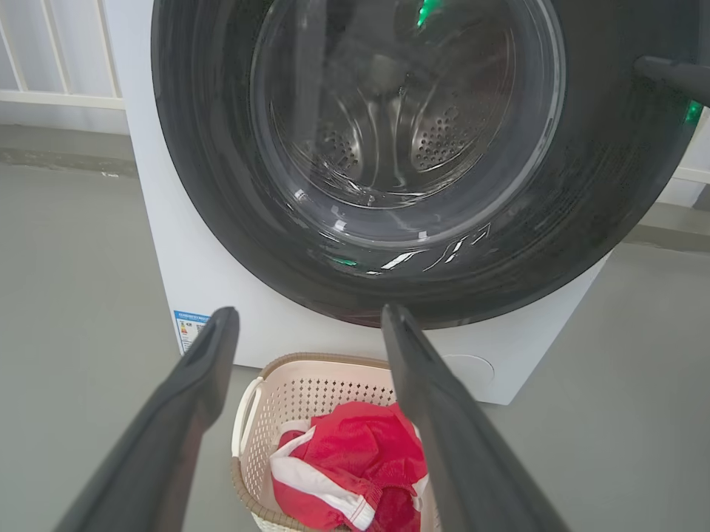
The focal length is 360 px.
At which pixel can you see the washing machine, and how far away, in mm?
[302,333], 569 mm

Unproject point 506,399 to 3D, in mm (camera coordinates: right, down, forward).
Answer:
(259, 230, 639)

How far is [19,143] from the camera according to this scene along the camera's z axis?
1.20 meters

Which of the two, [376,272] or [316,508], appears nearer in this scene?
[316,508]

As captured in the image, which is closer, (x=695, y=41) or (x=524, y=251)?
(x=695, y=41)

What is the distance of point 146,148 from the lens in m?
0.41

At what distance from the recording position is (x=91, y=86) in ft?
3.74

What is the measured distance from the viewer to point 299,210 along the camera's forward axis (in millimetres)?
472

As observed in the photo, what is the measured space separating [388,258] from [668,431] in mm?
652

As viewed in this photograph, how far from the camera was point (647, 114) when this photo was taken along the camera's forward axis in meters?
0.34

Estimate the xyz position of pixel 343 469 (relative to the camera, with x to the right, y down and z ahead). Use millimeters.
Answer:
(-13, 236, 405)

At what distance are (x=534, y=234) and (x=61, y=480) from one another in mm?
702

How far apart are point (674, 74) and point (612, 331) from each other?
0.76 metres

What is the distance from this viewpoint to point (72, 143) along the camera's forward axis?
4.079ft

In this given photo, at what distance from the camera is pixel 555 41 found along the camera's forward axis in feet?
1.16

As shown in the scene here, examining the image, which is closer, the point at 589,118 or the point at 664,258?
the point at 589,118

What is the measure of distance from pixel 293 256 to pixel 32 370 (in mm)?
560

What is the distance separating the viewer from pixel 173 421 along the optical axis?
66 millimetres
